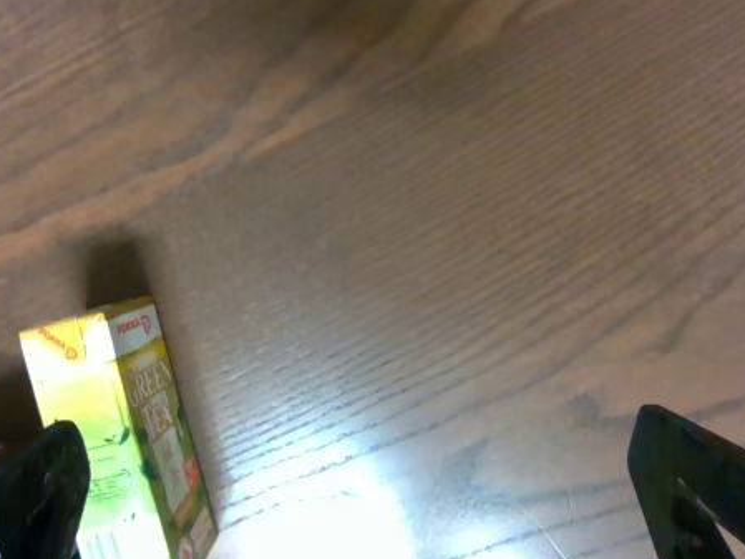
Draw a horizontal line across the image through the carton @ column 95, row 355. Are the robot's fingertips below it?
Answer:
Yes.
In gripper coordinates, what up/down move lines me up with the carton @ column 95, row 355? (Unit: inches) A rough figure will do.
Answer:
It's 2 inches down in the gripper's frame.
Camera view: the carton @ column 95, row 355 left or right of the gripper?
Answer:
Left, I think.
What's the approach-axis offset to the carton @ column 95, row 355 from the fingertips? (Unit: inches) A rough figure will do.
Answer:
4 inches forward.
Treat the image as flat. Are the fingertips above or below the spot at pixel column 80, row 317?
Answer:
The fingertips appear below the spot at pixel column 80, row 317 in the image.
